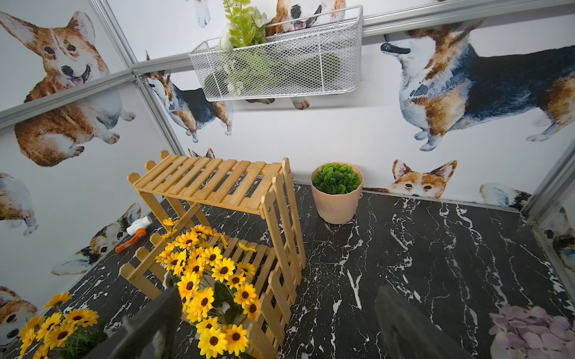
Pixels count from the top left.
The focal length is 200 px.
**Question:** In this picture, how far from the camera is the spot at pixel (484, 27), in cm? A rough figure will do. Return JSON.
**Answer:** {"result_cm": 38}

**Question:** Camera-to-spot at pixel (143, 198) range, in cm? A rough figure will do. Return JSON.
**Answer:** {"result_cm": 40}

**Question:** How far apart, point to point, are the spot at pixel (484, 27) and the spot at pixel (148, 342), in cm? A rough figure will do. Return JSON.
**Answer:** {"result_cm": 62}

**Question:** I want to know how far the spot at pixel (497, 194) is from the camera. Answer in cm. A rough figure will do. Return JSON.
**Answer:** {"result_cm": 53}

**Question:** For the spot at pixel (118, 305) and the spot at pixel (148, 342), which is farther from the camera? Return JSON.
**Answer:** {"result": "spot at pixel (118, 305)"}

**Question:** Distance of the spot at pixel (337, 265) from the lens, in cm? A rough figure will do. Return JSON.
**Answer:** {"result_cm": 48}

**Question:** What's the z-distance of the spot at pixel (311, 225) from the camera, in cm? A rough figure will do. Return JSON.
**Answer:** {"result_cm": 58}

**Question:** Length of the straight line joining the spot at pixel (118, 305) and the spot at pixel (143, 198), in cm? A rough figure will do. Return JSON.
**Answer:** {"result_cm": 32}

